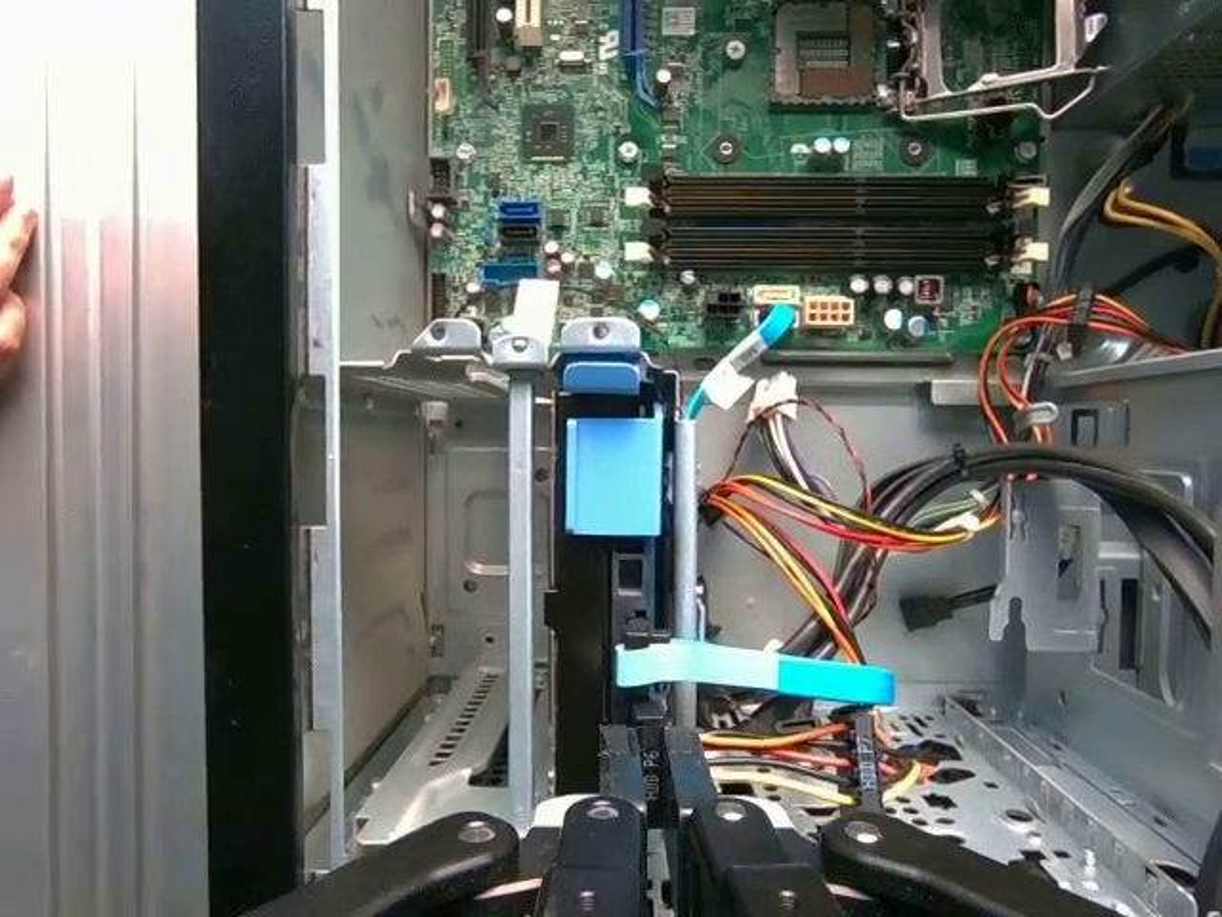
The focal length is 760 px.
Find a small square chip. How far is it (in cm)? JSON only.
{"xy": [548, 142], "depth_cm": 30.5}
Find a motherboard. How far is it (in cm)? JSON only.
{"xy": [701, 163], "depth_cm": 30.3}
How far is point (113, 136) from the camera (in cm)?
33.2
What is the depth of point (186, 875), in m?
0.34
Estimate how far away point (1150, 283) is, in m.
0.31
